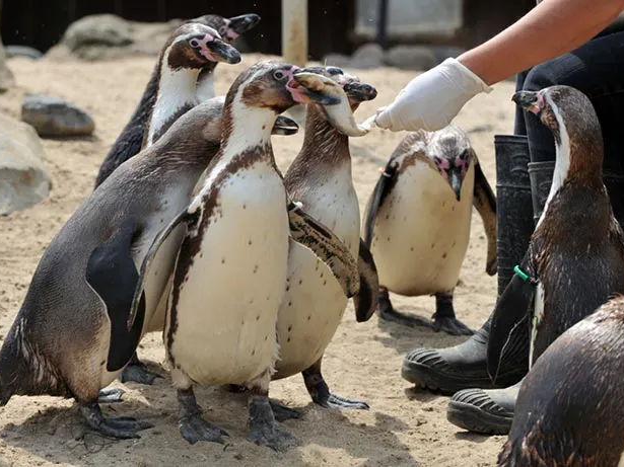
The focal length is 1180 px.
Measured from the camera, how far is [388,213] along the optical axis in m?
5.54

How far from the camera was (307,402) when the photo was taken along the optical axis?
4196 millimetres

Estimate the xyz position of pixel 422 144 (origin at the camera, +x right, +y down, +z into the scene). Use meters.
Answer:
(0.51, -0.41, 5.48)

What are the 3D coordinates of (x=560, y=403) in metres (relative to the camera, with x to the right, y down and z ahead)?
(0.56, 0.38, 2.67)

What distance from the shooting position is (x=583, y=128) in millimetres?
3380

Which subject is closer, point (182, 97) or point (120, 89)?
point (182, 97)

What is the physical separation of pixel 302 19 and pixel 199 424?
6.11m

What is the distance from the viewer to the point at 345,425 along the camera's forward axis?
12.8ft

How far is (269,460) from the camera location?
3519 millimetres

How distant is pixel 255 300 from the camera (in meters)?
3.58

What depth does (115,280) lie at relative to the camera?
3.45m

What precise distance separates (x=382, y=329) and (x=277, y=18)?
453 inches

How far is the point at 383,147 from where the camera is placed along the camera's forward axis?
8.97m

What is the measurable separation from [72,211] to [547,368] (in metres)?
4.63

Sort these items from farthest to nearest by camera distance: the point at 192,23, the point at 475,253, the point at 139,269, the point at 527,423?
the point at 475,253 > the point at 192,23 > the point at 139,269 > the point at 527,423

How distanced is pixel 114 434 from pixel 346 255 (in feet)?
3.05

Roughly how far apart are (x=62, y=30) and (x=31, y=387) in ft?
43.9

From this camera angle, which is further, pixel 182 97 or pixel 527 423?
pixel 182 97

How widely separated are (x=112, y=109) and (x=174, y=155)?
6.33 m

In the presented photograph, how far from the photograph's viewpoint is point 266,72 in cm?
356

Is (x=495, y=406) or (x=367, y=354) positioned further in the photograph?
(x=367, y=354)

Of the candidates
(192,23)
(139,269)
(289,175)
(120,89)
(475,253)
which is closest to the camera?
(139,269)

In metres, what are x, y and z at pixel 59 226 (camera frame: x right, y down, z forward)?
(-1.42, -0.04, 6.65)
